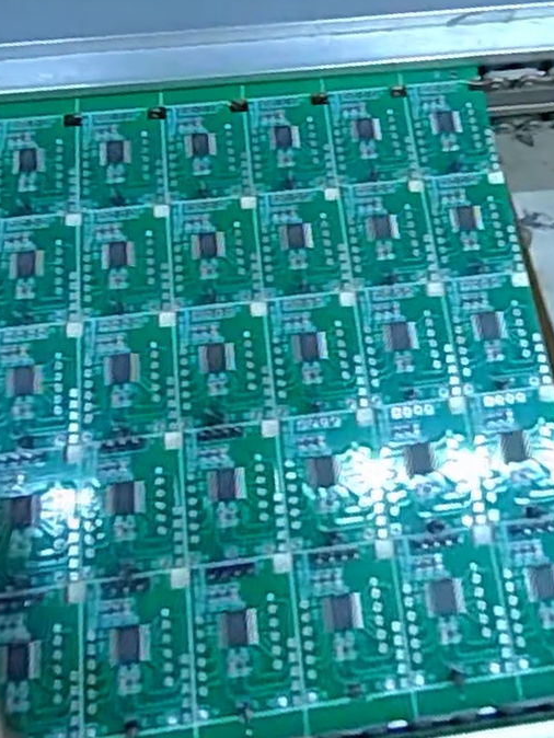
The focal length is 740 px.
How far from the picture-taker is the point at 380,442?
0.175m

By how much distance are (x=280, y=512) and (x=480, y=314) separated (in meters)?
0.065

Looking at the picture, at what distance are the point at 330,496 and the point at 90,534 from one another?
52 millimetres

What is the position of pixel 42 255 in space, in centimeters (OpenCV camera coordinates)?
(-5.7, -2.8, 18.1)

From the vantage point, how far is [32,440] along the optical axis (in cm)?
17.5

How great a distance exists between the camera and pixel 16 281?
0.181 meters

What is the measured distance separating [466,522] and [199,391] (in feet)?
0.216

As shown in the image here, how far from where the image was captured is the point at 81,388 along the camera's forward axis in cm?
17.7

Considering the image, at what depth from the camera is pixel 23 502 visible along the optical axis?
17.3 centimetres

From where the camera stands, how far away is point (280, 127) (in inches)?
7.36

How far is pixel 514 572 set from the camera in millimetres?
170

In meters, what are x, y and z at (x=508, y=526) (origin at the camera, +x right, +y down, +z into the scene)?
(0.051, 0.032, 0.172)

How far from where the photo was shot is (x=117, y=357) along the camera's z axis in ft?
0.583

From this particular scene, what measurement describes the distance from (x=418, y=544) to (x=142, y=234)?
0.313ft

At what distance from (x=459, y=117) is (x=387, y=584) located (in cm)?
11.5

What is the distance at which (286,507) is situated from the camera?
0.569 ft

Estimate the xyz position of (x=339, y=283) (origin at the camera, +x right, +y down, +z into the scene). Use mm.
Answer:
(15, -22, 181)

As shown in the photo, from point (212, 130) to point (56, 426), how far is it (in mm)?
81
